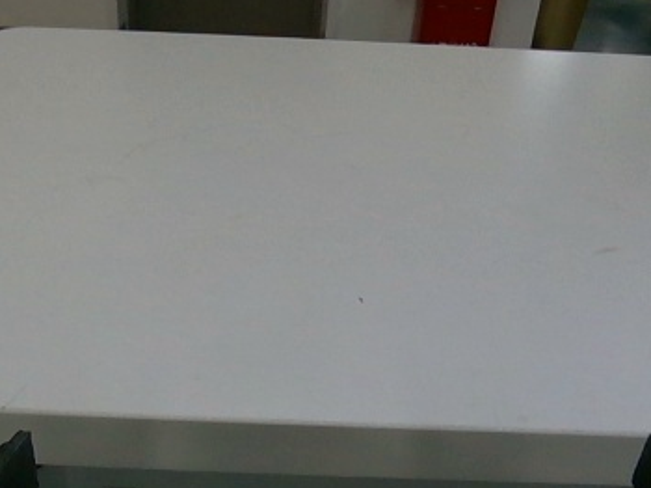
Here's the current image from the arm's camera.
Is the surface at <239, 313> set back farther from the camera than the surface at <45, 123>?
Options: No | Yes
No
Is the surface at <278, 401> set back farther from the camera than the surface at <134, 170>?
Options: No | Yes
No
Is the surface at <175, 438> set back farther from the camera than the surface at <276, 118>?
Options: Yes | No
No
If I drew a straight line from the surface at <278, 401> to the surface at <240, 302>, how long would it be?
Options: 0.12 meters | 0.04 meters | 0.07 meters
0.07 meters
From the camera, how far is the surface at <240, 302>?
Options: 0.58 meters | 0.10 meters | 0.33 meters | 0.18 meters
0.33 meters
